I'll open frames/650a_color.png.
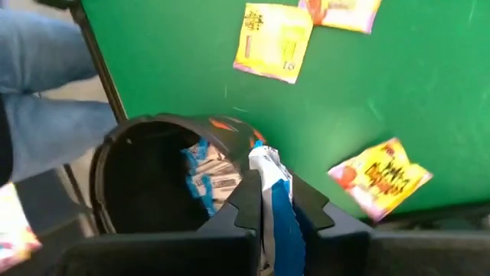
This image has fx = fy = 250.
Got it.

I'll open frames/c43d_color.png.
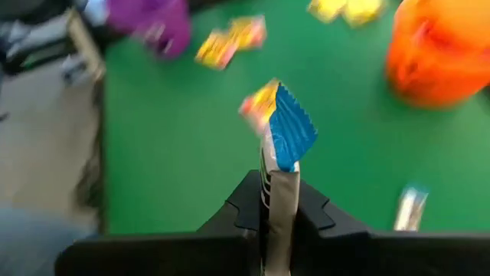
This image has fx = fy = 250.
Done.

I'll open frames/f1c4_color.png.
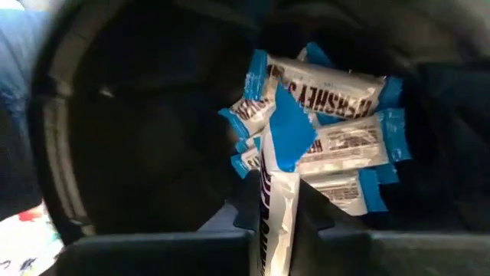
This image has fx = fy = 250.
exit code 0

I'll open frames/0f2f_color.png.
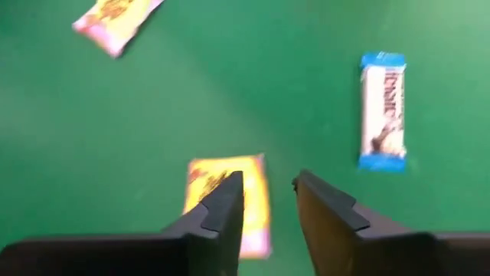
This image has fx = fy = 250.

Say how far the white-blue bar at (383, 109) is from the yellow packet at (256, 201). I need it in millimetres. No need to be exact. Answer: 125
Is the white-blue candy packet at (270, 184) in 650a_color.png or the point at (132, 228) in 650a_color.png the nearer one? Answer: white-blue candy packet at (270, 184) in 650a_color.png
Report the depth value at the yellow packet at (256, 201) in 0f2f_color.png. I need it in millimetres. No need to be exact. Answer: 205
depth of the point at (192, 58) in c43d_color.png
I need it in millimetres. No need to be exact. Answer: 588
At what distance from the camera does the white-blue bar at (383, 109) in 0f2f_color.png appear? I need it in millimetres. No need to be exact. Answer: 195
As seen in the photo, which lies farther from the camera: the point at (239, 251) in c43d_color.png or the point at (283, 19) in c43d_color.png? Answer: point at (283, 19) in c43d_color.png
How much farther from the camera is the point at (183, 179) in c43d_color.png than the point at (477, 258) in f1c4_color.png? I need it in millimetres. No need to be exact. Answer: 425
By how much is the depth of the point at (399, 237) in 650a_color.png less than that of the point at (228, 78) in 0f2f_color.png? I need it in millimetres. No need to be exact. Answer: 204
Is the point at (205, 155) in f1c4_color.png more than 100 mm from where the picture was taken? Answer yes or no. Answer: yes
